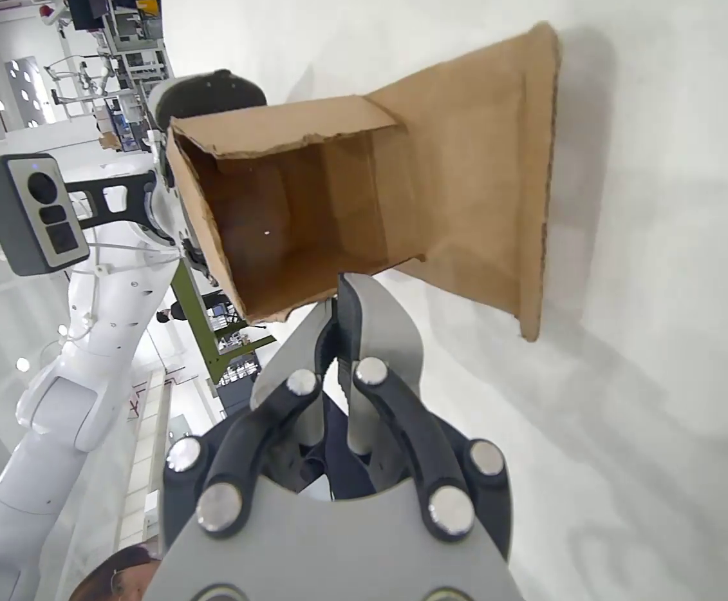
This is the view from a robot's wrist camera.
Between the point at (580, 180) and the point at (261, 232), the greater distance from the camera belongs to the point at (261, 232).
The distance between the camera and the point at (324, 208) comes out to 15.9 centimetres.
The distance of the point at (4, 337) from the point at (580, 180) is about 697.3 centimetres.
When the point at (115, 531) and the point at (399, 276) are compared by camera distance, the farther is the point at (115, 531).
The point at (407, 218) lies at a distance from the point at (115, 531) of about 691.9 centimetres.
In this image, the depth of the point at (4, 337) is roughly 409.5 centimetres.
The point at (407, 218) sits 12.9 centimetres from the camera.
